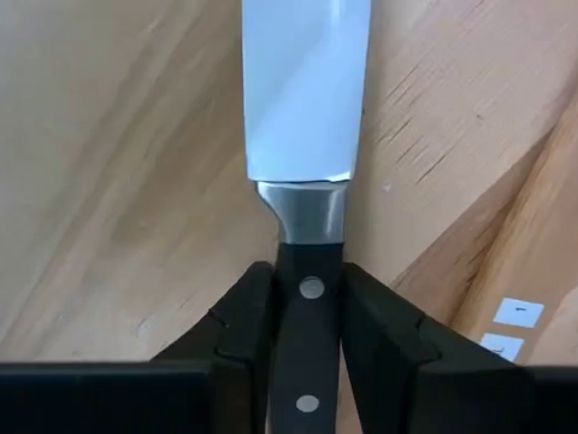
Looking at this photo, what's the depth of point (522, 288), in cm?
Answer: 10.8 cm
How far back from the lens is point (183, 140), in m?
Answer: 0.091 m
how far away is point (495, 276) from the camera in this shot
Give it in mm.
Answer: 104 mm
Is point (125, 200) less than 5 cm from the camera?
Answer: No
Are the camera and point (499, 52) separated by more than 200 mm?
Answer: No
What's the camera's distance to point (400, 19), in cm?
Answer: 8.6 cm
